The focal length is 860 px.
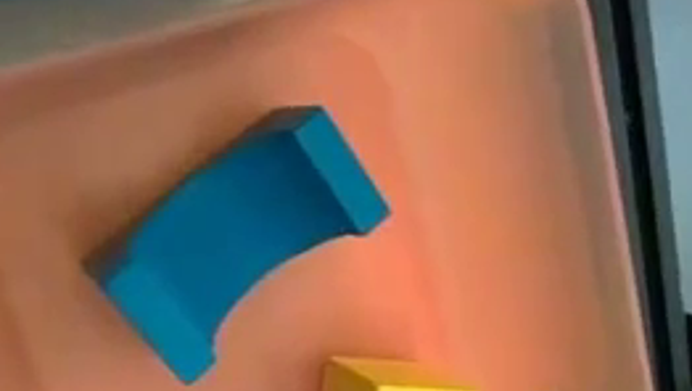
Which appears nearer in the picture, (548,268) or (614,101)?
(548,268)

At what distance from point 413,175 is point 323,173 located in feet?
0.14

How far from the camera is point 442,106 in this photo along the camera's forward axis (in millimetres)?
223

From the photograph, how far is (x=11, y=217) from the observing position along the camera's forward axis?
189 mm

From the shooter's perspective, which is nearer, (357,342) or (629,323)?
(629,323)

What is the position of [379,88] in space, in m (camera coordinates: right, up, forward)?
(0.008, 0.027, 0.225)

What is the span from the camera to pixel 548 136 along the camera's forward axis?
186 mm

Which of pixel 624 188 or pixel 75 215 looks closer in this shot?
pixel 75 215

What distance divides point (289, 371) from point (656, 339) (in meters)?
0.12

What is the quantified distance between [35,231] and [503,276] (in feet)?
0.37

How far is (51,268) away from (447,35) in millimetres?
106

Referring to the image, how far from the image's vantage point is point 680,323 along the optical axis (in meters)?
0.26

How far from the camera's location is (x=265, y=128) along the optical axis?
0.20m

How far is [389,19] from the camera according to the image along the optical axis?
218 millimetres

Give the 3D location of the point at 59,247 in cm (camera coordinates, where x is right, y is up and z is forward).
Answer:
(-6.5, -1.2, 19.3)

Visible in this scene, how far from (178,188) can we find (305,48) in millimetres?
47

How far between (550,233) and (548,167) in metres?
0.02

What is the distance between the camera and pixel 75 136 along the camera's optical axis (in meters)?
0.19

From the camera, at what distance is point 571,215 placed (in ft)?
0.62

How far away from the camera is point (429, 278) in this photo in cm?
23.4

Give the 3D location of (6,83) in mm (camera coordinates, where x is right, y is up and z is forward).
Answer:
(-74, 24, 187)

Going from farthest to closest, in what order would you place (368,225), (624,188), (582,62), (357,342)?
(624,188), (357,342), (368,225), (582,62)

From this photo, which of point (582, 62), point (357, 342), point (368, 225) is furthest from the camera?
point (357, 342)
